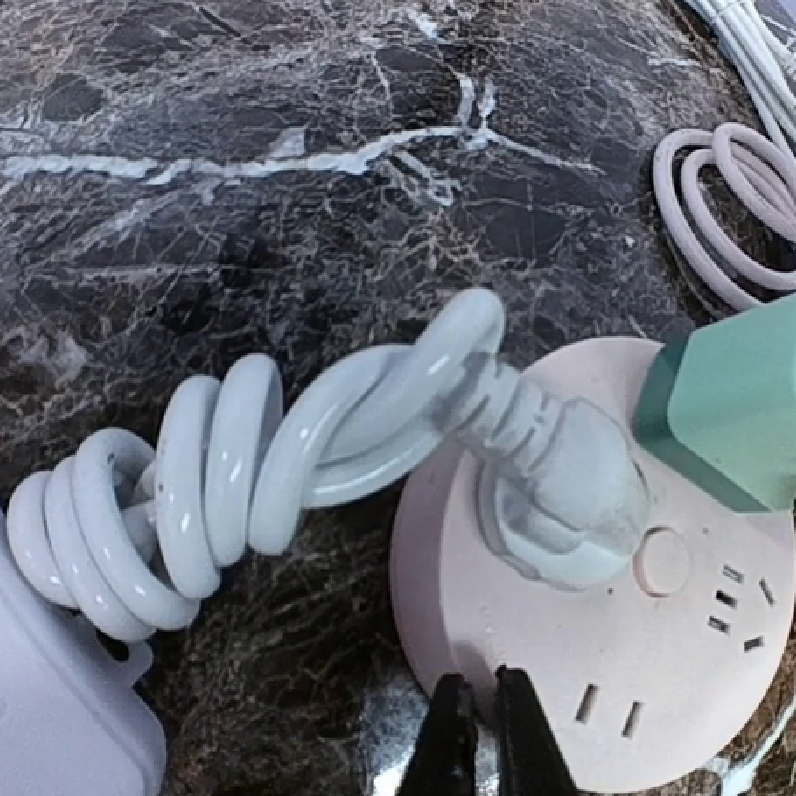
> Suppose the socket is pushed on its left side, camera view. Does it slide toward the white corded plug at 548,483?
no
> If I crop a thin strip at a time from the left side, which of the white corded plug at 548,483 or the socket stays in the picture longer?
the socket
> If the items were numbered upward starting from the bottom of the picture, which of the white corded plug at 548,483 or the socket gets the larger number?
the white corded plug
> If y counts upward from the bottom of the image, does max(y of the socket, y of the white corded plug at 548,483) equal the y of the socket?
no
